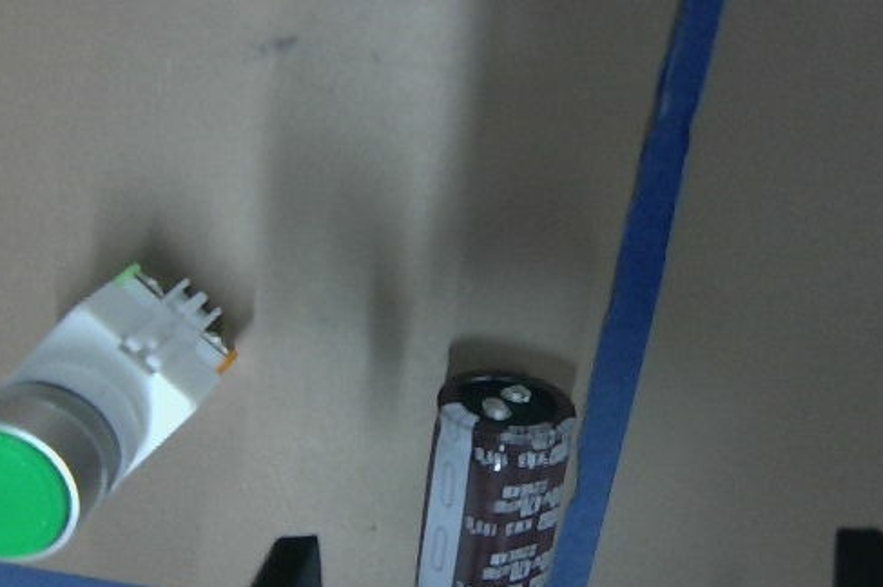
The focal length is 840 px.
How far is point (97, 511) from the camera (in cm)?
21.3
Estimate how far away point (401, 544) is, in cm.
21.5
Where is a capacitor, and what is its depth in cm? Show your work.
Pixel: (503, 437)
Opposite edges: (427, 495), (560, 512)
Size in the image = √((560 − 427)² + (512 − 495)²) = 134 px
Real size ≈ 2.9 cm
Depth = focal length × real size / size in the image = 840 × 2.9 / 134 = 18.2 cm
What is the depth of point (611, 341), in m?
0.196
